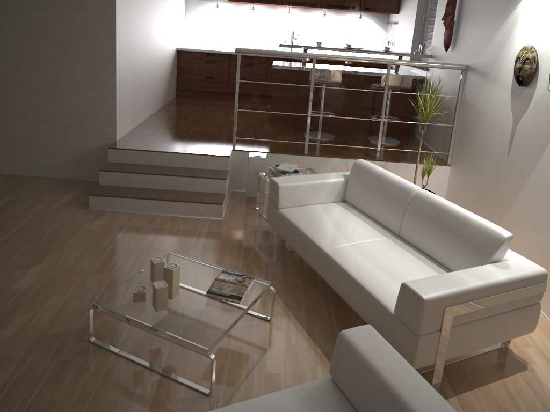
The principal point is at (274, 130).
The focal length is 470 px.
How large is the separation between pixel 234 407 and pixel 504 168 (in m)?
2.99

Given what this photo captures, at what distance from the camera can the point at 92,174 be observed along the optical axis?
16.3ft

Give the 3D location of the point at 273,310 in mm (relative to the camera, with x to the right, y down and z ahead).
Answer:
(-8, 1094, 2862)

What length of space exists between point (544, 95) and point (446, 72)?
1951 millimetres

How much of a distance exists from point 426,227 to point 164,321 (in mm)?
1706

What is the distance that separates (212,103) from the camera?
7.41 meters

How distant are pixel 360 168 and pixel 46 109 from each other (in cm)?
323

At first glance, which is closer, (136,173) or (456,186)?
(136,173)

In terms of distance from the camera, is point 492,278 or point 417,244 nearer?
point 492,278

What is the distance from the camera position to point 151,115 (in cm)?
623

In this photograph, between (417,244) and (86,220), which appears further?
(86,220)

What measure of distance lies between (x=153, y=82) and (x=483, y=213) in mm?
4273

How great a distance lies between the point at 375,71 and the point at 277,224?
10.5 ft

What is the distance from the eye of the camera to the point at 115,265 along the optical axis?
3.37 metres

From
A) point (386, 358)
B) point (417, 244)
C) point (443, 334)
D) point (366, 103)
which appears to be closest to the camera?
point (386, 358)

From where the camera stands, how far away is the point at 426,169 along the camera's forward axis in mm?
4293

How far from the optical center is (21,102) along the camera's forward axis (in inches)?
189

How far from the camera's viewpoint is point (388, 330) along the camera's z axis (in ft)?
7.97

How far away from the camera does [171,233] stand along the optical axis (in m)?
3.92

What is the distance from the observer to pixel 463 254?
9.06ft

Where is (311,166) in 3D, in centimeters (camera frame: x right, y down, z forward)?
(38, 37, 494)

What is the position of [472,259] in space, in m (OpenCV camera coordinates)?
(1.14, 0.74, 2.70)

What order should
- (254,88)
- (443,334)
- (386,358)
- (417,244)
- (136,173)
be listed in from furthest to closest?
1. (254,88)
2. (136,173)
3. (417,244)
4. (443,334)
5. (386,358)
